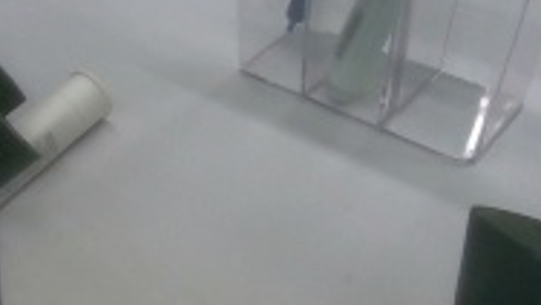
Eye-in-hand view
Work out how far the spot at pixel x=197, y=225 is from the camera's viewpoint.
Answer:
In camera coordinates, the spot at pixel x=197, y=225 has a depth of 0.253 meters.
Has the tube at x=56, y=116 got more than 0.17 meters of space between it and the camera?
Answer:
Yep.
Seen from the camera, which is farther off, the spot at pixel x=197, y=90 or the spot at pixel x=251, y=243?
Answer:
Depth comparison of the spot at pixel x=197, y=90 and the spot at pixel x=251, y=243: the farther is the spot at pixel x=197, y=90.
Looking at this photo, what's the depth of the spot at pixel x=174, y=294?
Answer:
The spot at pixel x=174, y=294 is at a depth of 0.226 meters.
